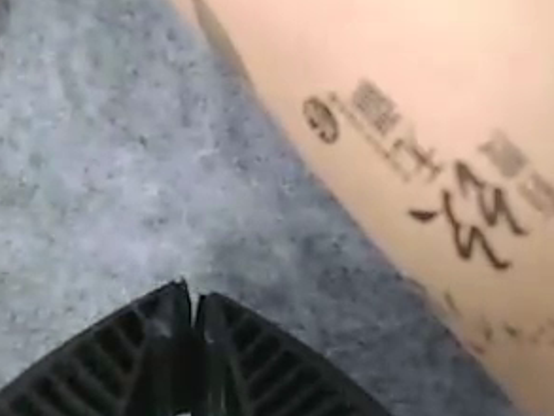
Let me know whether the surface at <137, 72> is farther from the camera than 20 cm. -> No
What's the distance to the surface at <337, 284> from the camera position? -> About 13.4 cm from the camera.
Am I right that the surface at <443, 16> is closer to the camera than the surface at <142, 335>, or not? -> Yes
